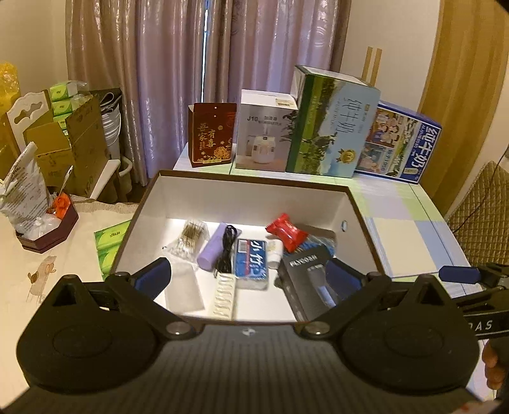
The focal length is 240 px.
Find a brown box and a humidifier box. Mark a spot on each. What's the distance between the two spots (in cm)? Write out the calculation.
Brown box: pixel (83, 150), depth ≈ 83.5 cm
Humidifier box: pixel (267, 115), depth ≈ 52.2 cm
Difference across the image ≈ 76.4 cm
Depth difference = 83.5 - 52.2 = 31.3 cm
Distance = √(difference across the image² + depth difference²) = √(76.4² + 31.3²) = 82.6 cm
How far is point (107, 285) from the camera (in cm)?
7.9
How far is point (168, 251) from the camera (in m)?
0.393
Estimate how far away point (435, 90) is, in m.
0.556
